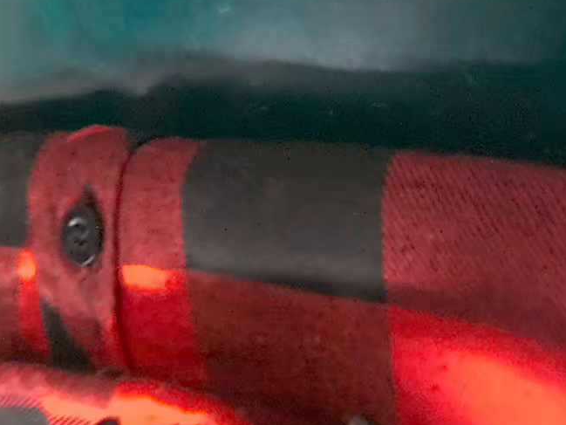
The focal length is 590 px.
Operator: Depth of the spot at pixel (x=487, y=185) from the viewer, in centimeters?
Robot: 9.1 cm
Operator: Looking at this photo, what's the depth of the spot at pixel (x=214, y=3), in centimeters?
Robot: 11.9 cm
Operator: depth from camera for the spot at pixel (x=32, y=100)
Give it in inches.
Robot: 6.4 in
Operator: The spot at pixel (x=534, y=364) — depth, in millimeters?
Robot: 93 mm
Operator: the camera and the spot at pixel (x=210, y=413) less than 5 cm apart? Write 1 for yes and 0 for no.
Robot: 0
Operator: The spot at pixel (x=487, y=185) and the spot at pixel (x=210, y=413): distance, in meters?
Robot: 0.061 m
